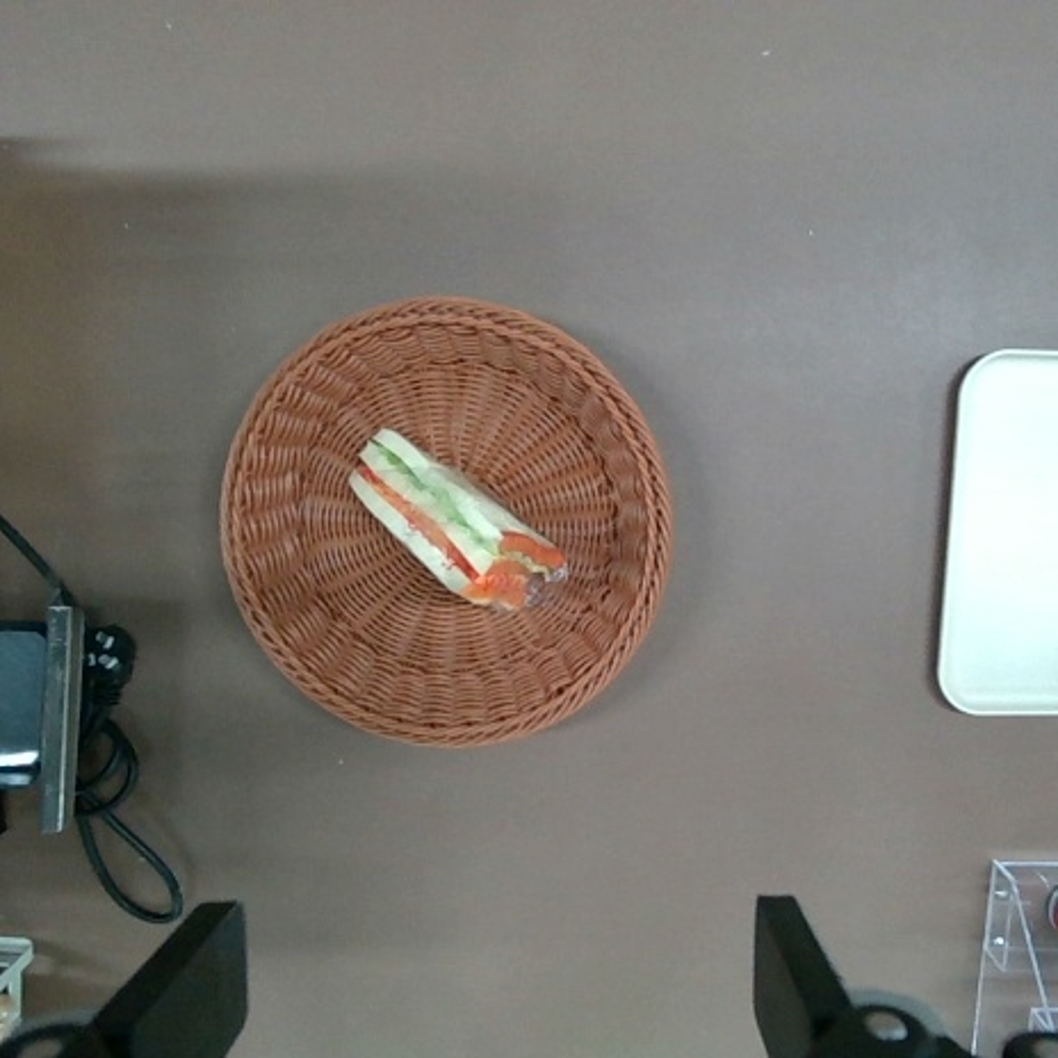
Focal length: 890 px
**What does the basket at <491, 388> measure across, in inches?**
11.4 inches.

